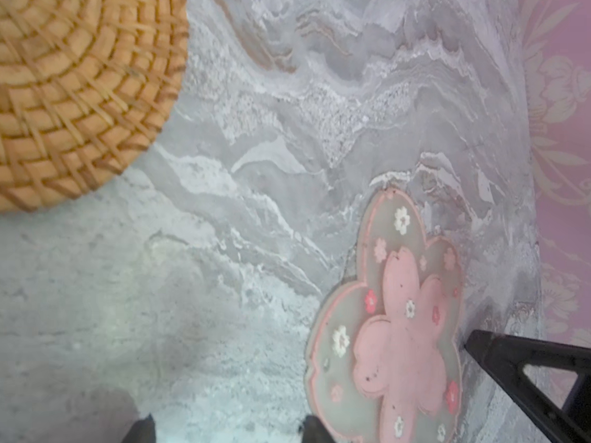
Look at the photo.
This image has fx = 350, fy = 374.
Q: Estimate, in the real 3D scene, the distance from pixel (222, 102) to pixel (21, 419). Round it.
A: 10 cm
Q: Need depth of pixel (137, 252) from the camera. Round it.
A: 9 cm
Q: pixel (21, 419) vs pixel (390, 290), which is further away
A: pixel (390, 290)
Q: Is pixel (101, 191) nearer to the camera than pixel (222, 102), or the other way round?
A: pixel (101, 191)
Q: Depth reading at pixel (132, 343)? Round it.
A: 9 cm
